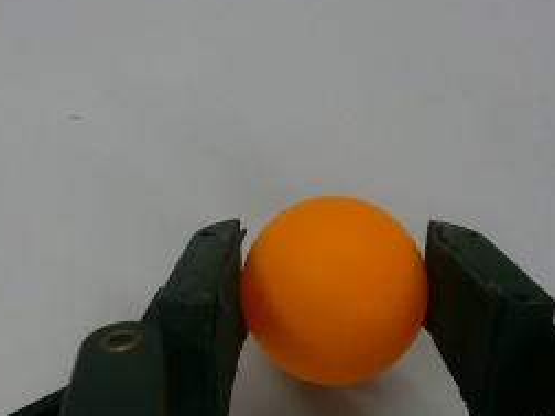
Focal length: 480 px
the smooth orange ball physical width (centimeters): 3.4
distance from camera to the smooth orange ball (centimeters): 8.0
